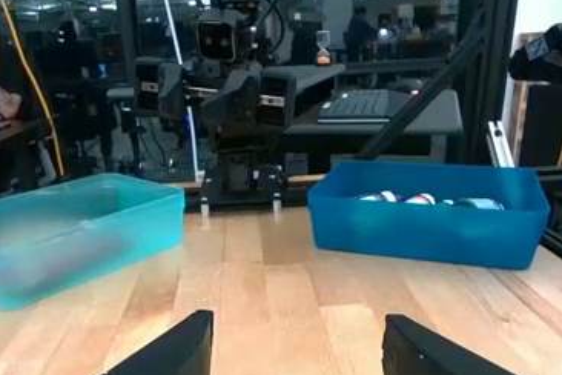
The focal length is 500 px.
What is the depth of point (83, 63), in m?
3.281
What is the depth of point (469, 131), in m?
0.744
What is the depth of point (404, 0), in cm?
317.3
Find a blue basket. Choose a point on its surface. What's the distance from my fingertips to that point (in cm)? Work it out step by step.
Where the fingertips would meet: at (294, 335), depth ≈ 11.0 cm
Blue basket: at (444, 234), depth ≈ 54.3 cm
Forward = object depth − fingertip depth = 54.3 − 11.0 = 43.3 cm
Right of the fingertips ≈ 20.4 cm
Down from the fingertips ≈ -3.4 cm
Distance = √(forward² + right² + down²) = √(43.3² + 20.4² + (-3.4)²) = 48.0 cm
